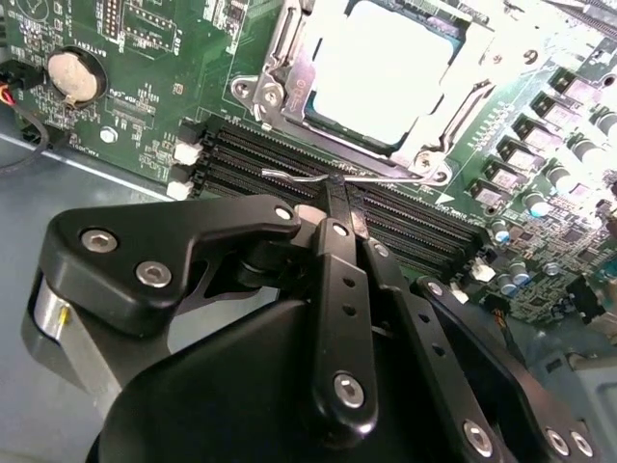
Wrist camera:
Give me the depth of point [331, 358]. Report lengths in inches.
2.6 inches

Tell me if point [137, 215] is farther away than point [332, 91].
no

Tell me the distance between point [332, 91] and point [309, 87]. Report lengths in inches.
0.3 inches

